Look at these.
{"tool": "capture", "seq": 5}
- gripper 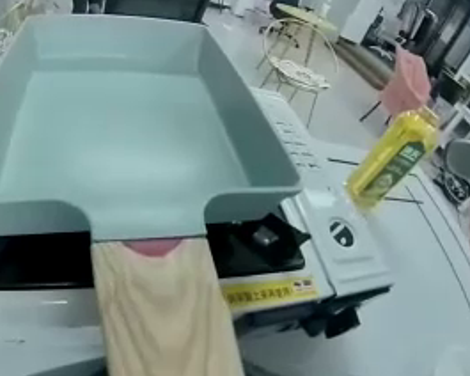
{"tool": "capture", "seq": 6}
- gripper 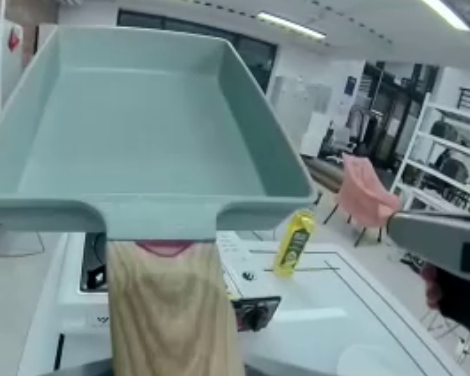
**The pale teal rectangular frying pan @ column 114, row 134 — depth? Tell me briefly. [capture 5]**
Maybe 14.2 centimetres.

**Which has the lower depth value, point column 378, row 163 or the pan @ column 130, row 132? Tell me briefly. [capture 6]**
It looks like the pan @ column 130, row 132 is nearer.

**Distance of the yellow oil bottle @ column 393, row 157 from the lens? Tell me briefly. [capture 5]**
Maybe 32.6 centimetres.

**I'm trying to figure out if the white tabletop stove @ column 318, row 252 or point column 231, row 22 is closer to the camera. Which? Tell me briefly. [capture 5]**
The white tabletop stove @ column 318, row 252 is closer to the camera.

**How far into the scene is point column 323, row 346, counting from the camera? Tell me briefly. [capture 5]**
About 23.3 centimetres.

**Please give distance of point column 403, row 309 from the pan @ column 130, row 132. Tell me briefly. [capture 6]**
They're about 73.8 centimetres apart.

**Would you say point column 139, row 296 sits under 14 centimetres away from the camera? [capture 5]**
Yes

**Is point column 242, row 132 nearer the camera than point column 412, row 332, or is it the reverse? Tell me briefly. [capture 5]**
Should be point column 242, row 132.

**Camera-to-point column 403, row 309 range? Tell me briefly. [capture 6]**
It's roughly 60.1 centimetres from the lens.

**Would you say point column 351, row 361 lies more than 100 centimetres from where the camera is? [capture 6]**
No

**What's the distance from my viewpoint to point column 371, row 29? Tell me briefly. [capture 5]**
Depth: 509.8 centimetres.

